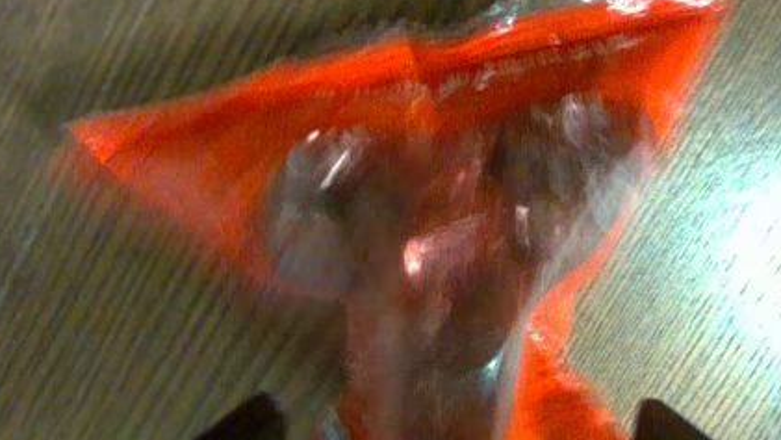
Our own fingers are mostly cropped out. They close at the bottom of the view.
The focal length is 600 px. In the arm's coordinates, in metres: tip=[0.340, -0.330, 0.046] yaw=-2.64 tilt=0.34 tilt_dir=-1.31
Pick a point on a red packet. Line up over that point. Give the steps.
Red packet: at (477, 247)
Going straight down, the gripper lands at: (436, 342)
Error right in the picture ≈ 0.008 m
Error up in the picture ≈ 0.022 m
Picture right, in the arm's axes = (cos(yaw), sin(yaw)) = (cos(-2.64), sin(-2.64)) = (-0.877, -0.481)
Picture up, in the arm's axes = (-sin(yaw), cos(yaw)) = (0.481, -0.877)
Move = error right × picture right + error up × picture up = 0.008 × (-0.877, -0.481) + 0.022 × (0.481, -0.877) = (0.004, -0.023) m
Target = tip + move = (0.340, -0.330) + (0.004, -0.023) = (0.344, -0.353) m
Distance to move = √(0.004² + (-0.023)²) = 0.023 m
Already lined up (within 0.02 m)? 0.023 ≥ 0.02, so no
